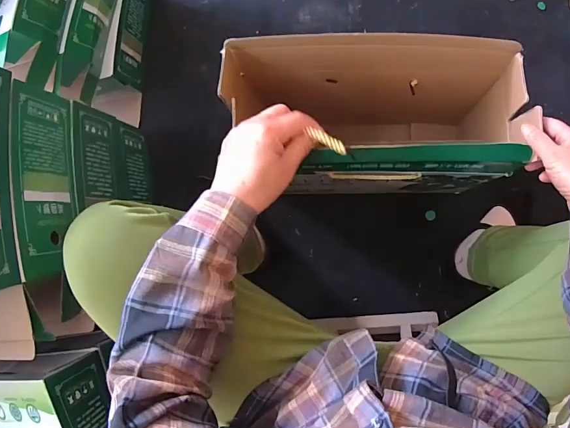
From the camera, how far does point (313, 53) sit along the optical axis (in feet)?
1.51

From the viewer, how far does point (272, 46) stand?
451mm

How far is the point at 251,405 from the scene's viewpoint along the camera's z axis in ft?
1.28

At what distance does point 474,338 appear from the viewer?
398 mm

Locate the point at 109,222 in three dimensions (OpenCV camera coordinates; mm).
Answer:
(-177, 6, 372)

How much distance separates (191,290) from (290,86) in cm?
31.7

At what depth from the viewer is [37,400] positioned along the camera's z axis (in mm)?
384

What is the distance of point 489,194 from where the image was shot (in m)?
0.70

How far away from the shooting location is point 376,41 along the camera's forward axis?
0.45 meters

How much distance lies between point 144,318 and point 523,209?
0.69 meters

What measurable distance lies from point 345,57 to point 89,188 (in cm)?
43.0

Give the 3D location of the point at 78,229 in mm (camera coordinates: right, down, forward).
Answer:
(-216, 12, 374)

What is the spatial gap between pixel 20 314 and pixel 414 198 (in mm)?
674

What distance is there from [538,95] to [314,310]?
659 millimetres

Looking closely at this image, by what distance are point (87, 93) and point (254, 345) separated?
59.0cm

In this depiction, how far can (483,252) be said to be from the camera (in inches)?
22.31

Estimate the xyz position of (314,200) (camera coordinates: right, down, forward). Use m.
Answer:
(0.057, -0.026, 0.759)

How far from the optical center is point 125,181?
2.279 feet
